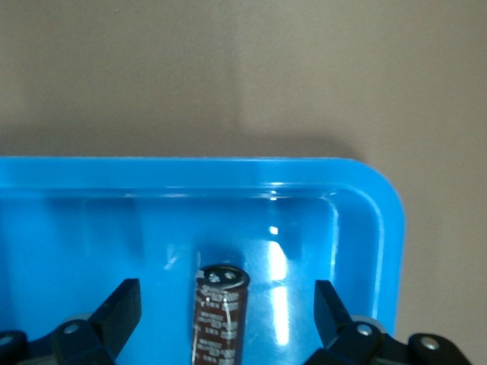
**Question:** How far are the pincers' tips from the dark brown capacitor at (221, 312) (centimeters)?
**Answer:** 1.5

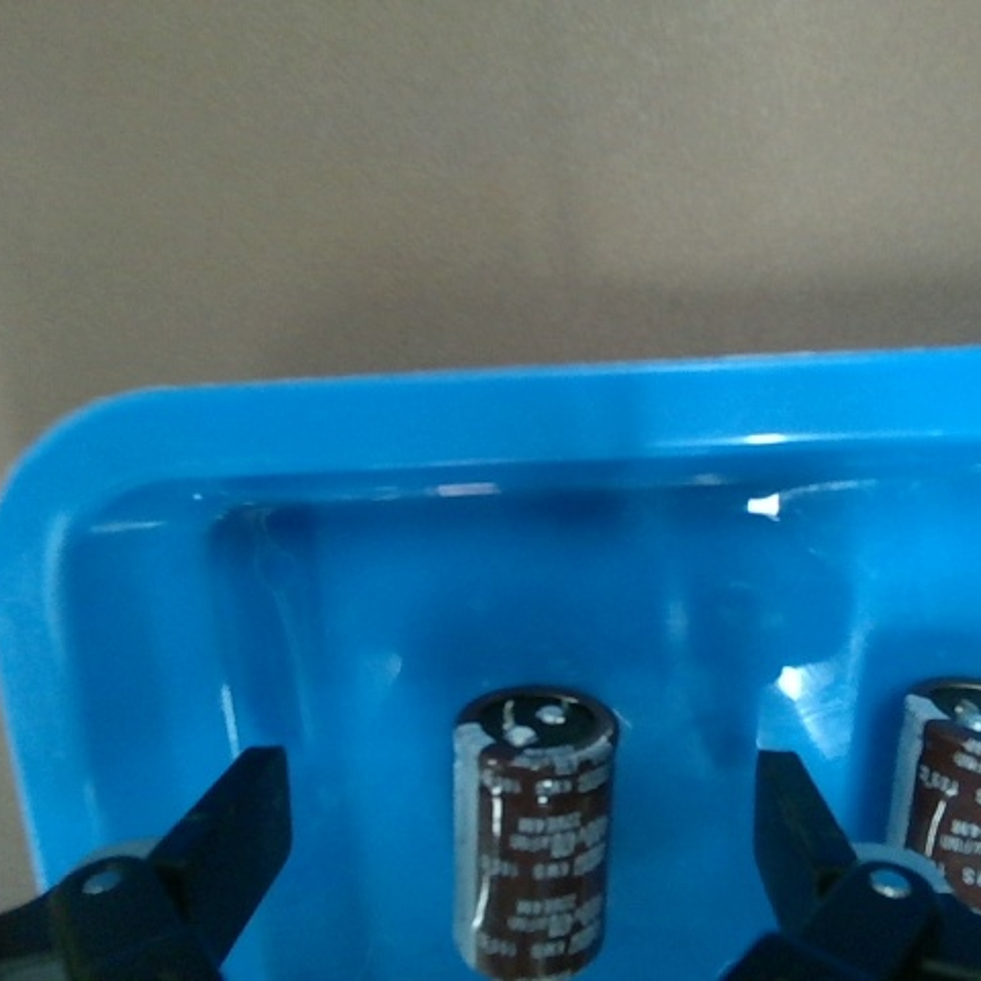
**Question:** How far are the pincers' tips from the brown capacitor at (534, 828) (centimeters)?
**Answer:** 3.1

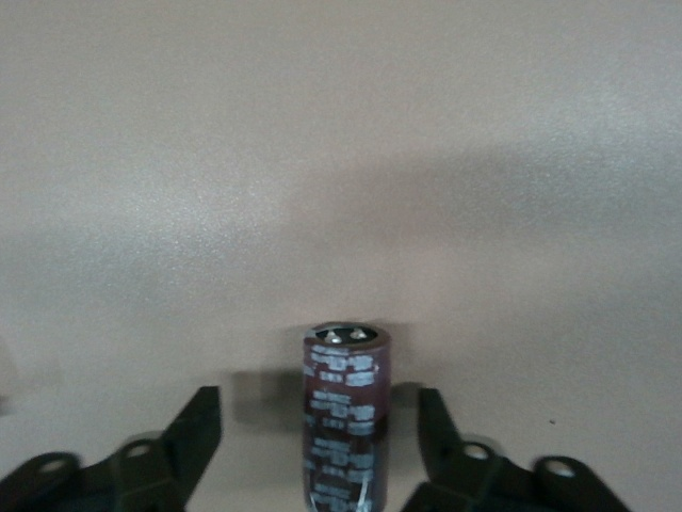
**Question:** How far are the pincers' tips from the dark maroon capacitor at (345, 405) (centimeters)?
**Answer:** 4.1

